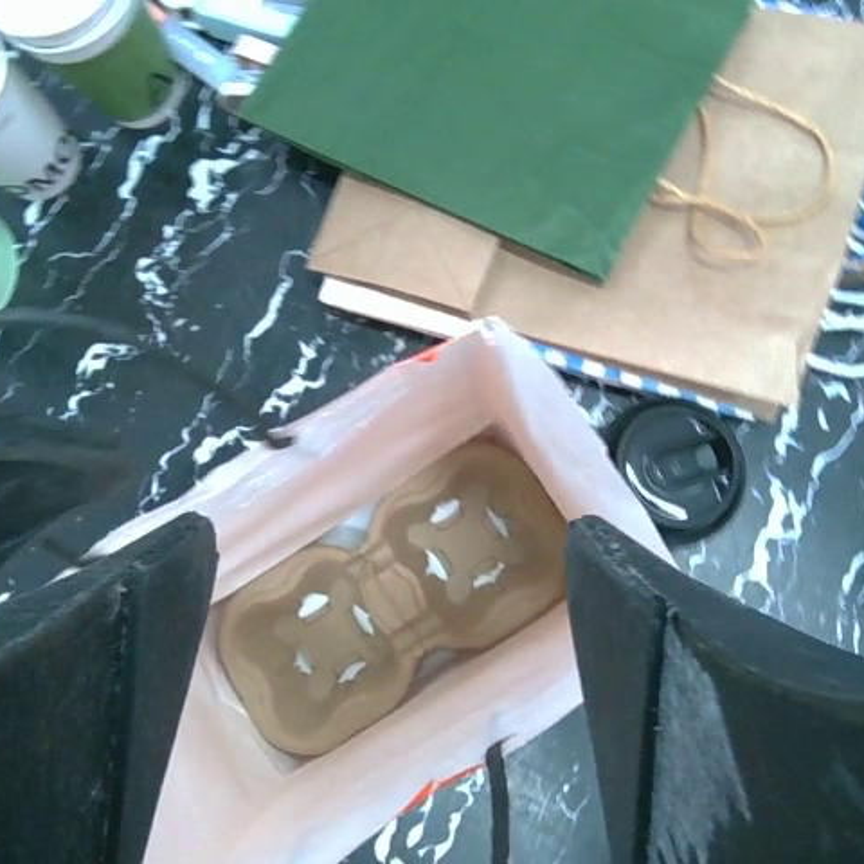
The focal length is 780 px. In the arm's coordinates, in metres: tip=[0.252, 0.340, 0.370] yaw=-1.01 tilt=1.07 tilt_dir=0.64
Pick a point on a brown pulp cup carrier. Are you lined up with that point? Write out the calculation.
Brown pulp cup carrier: pixel (452, 576)
Where the gripper would land if it went straight down: (483, 568)
Error right in the image ≈ -0.018 m
Error up in the image ≈ -0.005 m
Image right, in the arm's axes = (cos(yaw), sin(yaw)) = (cos(-1.01), sin(-1.01)) = (0.532, -0.847)
Image up, in the arm's axes = (-sin(yaw), cos(yaw)) = (0.847, 0.532)
Move = error right × image right + error up × image up = -0.018 × (0.532, -0.847) + (-0.005) × (0.847, 0.532) = (-0.014, 0.013) m
Target = tip + move = (0.252, 0.340) + (-0.014, 0.013) = (0.238, 0.353) m
Length of the move = √((-0.014)² + 0.013²) = 0.019 m
Lined up (within 0.02 m)? 0.019 < 0.02, so yes
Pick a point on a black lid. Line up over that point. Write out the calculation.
Black lid: pixel (679, 459)
Where the gripper would land if it went straight down: (483, 568)
Error right in the image ≈ 0.114 m
Error up in the image ≈ 0.059 m
Image right, in the arm's axes = (cos(yaw), sin(yaw)) = (cos(-1.01), sin(-1.01)) = (0.532, -0.847)
Image up, in the arm's axes = (-sin(yaw), cos(yaw)) = (0.847, 0.532)
Move = error right × image right + error up × image up = 0.114 × (0.532, -0.847) + 0.059 × (0.847, 0.532) = (0.111, -0.065) m
Target = tip + move = (0.252, 0.340) + (0.111, -0.065) = (0.363, 0.275) m
Length of the move = √(0.111² + (-0.065)²) = 0.129 m
Already lined up (within 0.02 m)? 0.129 ≥ 0.02, so no
